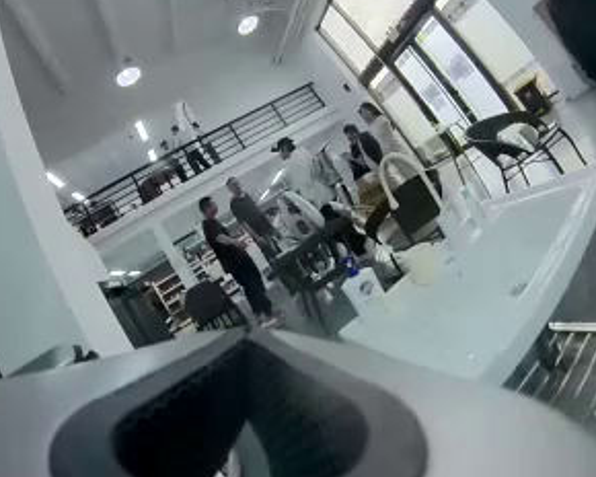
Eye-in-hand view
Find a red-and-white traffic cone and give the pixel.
This image doesn't seem to have a red-and-white traffic cone in it.
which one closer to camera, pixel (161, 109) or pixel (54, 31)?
Pixel (54, 31).
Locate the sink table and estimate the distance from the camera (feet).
(514, 258), 2.2 ft
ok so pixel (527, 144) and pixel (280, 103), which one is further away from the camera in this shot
Pixel (280, 103).
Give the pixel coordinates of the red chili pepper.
There isn't a red chili pepper in this view.
